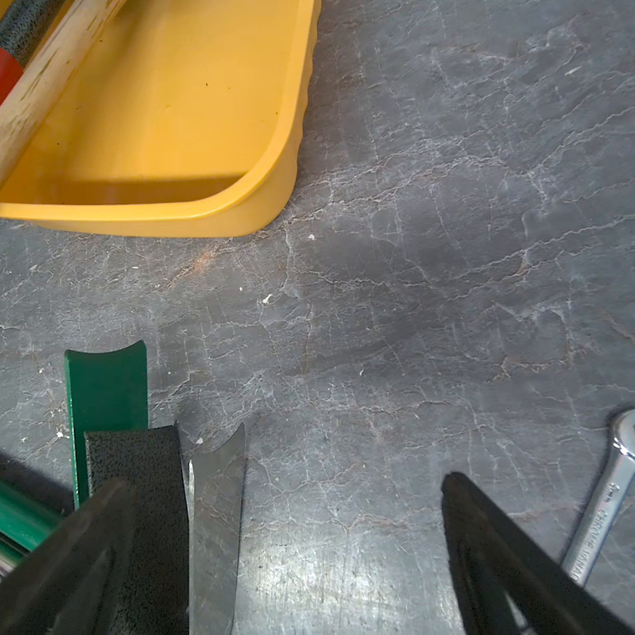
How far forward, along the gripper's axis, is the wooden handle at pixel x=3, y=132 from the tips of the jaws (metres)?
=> 0.165m.
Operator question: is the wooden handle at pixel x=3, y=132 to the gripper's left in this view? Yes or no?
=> Yes.
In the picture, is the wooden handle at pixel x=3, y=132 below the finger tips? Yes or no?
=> No.
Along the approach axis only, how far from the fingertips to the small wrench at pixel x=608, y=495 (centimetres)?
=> 5.2cm.
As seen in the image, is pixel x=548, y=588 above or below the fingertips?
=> Below.
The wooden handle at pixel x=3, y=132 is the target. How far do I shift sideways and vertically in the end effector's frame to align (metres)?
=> Left 0.165m; up 0.080m.
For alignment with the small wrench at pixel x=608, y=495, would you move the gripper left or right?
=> Right.
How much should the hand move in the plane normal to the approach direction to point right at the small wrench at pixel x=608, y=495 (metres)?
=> Right 0.154m; down 0.062m.
